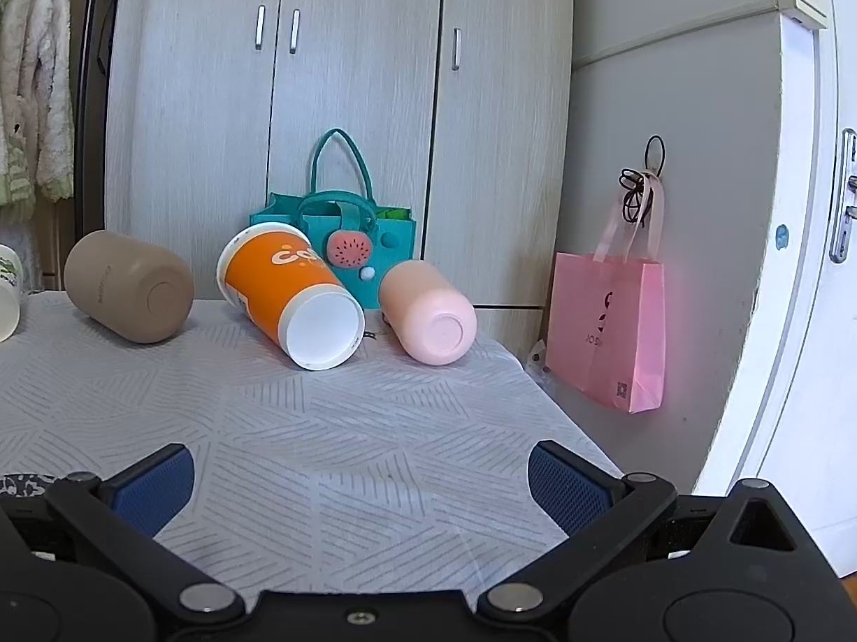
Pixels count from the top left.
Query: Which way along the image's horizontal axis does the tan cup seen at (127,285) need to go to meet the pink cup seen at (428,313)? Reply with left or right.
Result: Right
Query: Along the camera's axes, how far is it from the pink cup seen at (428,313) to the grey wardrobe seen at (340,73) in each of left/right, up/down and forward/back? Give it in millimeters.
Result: Left 86 millimeters, up 529 millimeters, forward 634 millimeters
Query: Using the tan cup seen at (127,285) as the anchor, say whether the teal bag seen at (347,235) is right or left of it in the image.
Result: Right
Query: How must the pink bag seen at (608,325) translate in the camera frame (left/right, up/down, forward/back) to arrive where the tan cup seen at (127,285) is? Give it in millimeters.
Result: Left 629 millimeters, up 22 millimeters, back 550 millimeters
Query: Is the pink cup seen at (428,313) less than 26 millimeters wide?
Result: Nope
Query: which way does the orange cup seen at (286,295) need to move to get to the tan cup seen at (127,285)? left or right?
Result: Left
